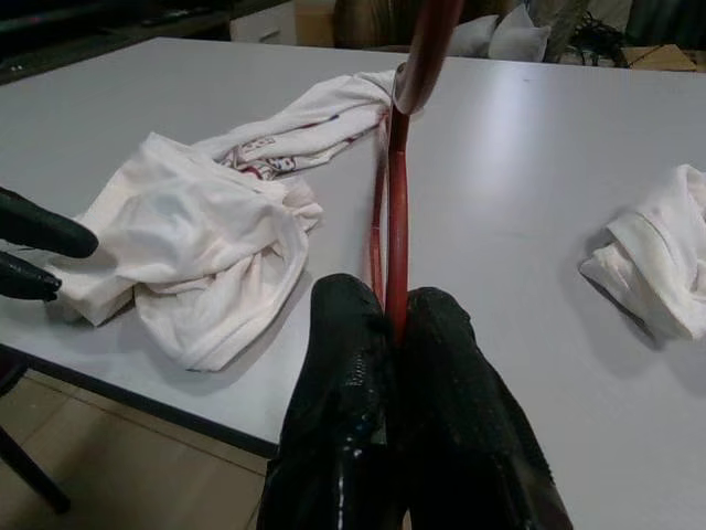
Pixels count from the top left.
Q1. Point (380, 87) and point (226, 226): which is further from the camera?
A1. point (380, 87)

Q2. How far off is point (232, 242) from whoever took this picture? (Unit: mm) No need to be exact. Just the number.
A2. 264

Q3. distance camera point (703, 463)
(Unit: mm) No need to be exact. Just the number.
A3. 183

